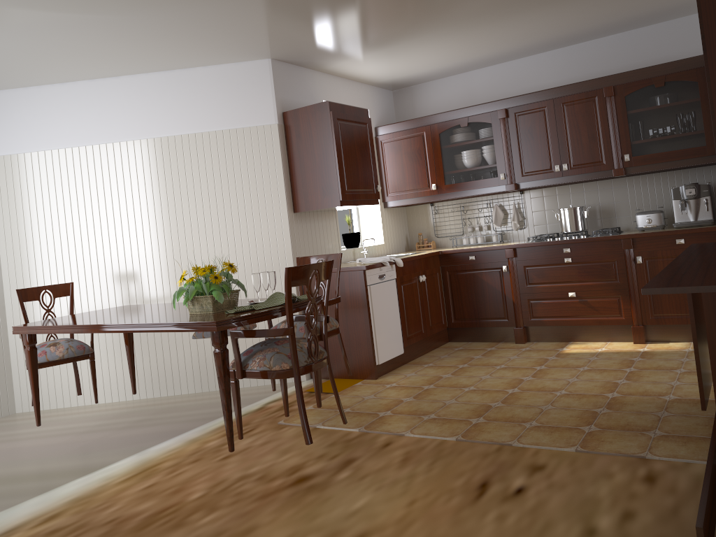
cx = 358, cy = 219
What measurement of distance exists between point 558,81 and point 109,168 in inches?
149

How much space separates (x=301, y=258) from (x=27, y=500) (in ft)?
6.20

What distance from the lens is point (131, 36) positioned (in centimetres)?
390

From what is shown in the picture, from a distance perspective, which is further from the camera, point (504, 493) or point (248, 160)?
point (248, 160)

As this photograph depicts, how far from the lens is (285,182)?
4.69 meters

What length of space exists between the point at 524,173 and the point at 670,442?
9.25 feet

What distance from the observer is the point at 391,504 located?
7.82 ft

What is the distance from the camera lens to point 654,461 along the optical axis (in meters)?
2.51

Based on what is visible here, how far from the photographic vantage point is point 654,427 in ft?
9.35

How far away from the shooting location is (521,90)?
557 cm

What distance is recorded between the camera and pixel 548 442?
2.81m

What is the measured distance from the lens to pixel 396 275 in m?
4.76

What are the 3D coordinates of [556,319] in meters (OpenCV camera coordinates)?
(1.58, 0.80, 4.91)

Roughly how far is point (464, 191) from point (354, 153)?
123cm

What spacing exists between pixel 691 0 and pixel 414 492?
13.1ft

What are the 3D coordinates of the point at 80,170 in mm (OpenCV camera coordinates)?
(-2111, -365, 4694)

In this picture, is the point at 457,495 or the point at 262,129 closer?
the point at 457,495

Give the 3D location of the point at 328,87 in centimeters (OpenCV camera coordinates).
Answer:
(-25, -113, 533)

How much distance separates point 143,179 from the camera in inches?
184

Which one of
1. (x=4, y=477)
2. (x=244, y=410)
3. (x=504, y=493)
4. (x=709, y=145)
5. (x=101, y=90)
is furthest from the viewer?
(x=101, y=90)

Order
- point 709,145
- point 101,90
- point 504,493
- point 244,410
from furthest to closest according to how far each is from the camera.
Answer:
point 101,90, point 709,145, point 244,410, point 504,493

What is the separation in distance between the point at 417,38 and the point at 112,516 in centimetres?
361
